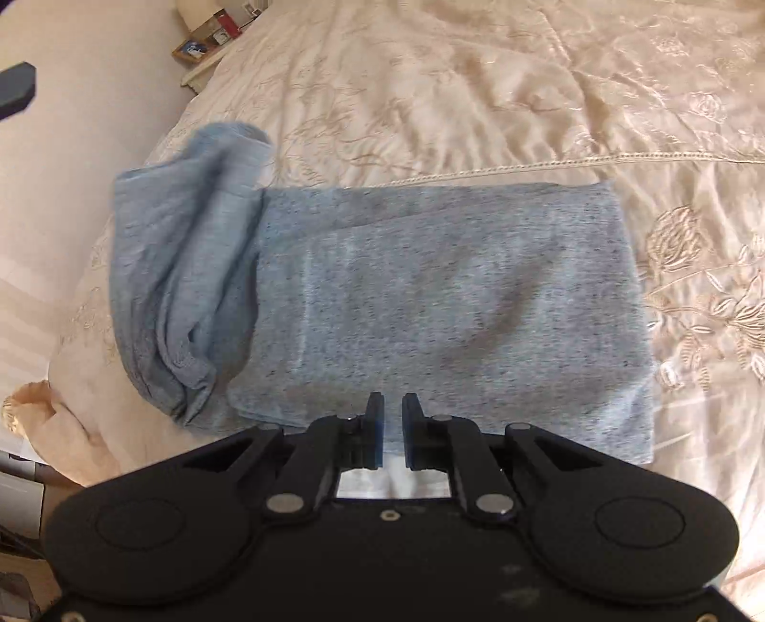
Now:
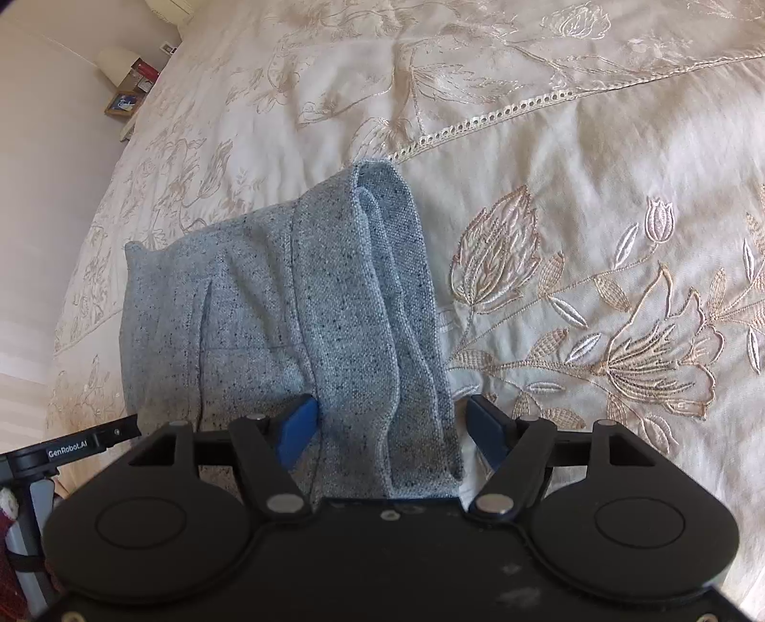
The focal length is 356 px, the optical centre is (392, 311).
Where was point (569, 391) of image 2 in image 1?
[716, 332]
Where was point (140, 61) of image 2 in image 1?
[223, 12]
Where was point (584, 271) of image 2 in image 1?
[724, 260]
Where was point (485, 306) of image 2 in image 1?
[669, 268]
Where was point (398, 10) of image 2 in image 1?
[565, 44]
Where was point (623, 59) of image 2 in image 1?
[736, 143]
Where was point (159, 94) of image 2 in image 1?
[257, 42]
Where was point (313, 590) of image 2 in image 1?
on the gripper
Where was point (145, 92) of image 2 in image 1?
[218, 43]
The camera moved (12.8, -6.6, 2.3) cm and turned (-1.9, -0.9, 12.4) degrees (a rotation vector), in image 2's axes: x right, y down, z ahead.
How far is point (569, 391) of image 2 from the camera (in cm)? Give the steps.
Match in image 1: (716, 332)
Lens distortion: too large to triangulate
Estimated depth ~ 12.0 cm
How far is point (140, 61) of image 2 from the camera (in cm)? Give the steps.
Match in image 1: (223, 12)
Lens distortion: too large to triangulate
Estimated depth ~ 108.0 cm
